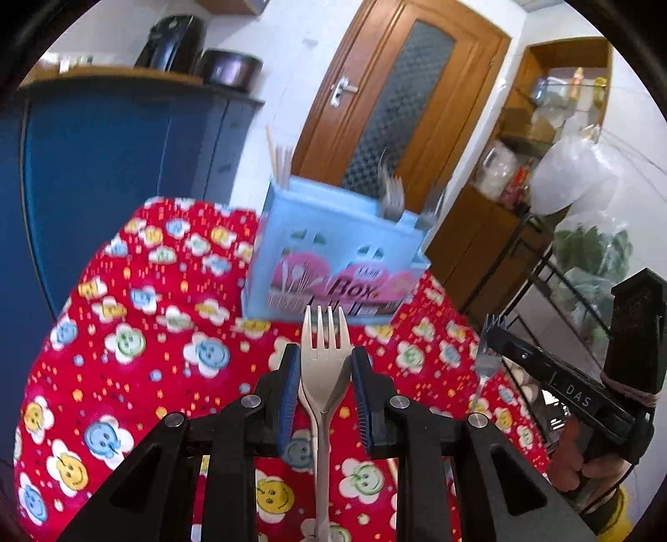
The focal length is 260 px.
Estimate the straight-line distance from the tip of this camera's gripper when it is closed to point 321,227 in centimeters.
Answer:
11.0

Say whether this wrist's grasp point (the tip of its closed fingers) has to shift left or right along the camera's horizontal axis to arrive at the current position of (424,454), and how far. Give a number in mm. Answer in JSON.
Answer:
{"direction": "right", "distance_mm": 26}

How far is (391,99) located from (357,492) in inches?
58.72

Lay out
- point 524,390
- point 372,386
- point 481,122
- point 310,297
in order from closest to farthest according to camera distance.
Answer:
point 372,386, point 310,297, point 524,390, point 481,122

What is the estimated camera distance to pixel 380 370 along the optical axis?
0.260 m

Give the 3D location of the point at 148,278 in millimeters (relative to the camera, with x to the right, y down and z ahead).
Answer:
(-203, -8, 240)

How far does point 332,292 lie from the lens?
25.0 centimetres

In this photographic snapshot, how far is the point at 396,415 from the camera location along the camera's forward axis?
0.241 ft

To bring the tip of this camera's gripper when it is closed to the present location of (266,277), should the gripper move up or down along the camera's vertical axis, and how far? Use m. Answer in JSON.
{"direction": "up", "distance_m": 0.042}

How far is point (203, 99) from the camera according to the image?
607 mm

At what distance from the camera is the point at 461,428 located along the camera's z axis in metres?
0.067

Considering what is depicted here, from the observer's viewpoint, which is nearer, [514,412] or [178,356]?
[178,356]

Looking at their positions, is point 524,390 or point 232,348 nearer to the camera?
point 232,348

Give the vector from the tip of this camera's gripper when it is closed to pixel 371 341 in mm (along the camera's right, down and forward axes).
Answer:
(49, 28, 153)

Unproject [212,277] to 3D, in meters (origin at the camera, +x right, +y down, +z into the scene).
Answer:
(-0.138, -0.009, 0.286)

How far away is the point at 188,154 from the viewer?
710 mm

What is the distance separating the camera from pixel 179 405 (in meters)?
0.153

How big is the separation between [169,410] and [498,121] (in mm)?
1639

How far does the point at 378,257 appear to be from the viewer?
0.784ft

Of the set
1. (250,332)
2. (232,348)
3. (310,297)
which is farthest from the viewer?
(310,297)

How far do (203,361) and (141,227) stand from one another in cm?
25.5

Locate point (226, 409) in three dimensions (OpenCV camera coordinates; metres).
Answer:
(-0.034, 0.041, 0.074)

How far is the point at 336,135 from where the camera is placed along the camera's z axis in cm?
119.0

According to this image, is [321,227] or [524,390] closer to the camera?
[321,227]

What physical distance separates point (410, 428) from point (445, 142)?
1535 mm

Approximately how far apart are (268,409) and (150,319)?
0.621 feet

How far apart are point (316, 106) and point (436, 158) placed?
0.716 m
